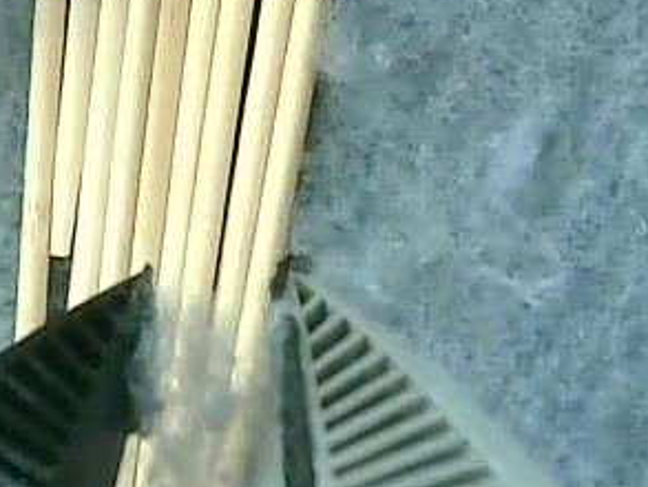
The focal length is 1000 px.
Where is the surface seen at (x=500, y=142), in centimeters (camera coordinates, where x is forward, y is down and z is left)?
(17.5, -1.7, -3.0)

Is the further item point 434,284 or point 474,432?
point 434,284

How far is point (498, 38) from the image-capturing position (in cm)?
17.0

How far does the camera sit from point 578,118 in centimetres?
17.3

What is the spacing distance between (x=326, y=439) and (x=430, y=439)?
0.010 meters

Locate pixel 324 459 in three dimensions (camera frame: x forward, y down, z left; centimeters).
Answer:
(10.0, 2.1, 0.0)

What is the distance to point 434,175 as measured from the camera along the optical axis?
0.580 feet

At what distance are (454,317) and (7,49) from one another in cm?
9.4

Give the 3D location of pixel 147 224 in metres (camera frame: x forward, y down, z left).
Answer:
(0.180, -0.003, 0.032)

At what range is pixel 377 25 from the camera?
171 mm

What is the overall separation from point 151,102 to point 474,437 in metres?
0.097

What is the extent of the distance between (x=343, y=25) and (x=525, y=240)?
0.048 m

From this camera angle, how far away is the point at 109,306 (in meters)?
0.125

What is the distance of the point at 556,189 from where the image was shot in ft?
0.576

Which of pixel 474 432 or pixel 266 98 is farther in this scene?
pixel 266 98

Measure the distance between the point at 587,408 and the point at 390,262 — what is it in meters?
0.042

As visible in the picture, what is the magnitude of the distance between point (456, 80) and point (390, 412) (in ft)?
0.271

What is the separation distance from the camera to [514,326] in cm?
18.2

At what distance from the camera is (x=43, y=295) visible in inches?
7.36

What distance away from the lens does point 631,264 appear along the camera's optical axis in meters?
0.178
